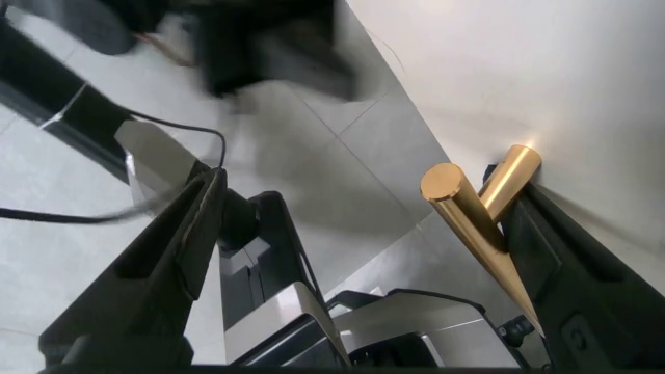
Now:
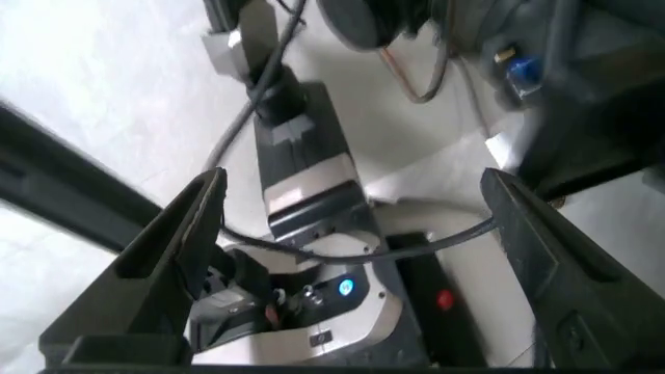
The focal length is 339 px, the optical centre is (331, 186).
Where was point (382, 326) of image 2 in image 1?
out of view
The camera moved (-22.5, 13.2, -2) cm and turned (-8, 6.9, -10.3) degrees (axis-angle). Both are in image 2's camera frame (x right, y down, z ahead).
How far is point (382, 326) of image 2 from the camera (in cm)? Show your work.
Same point in image 1: out of view, so can't triangulate
Depth by eye ~ 36.4 cm
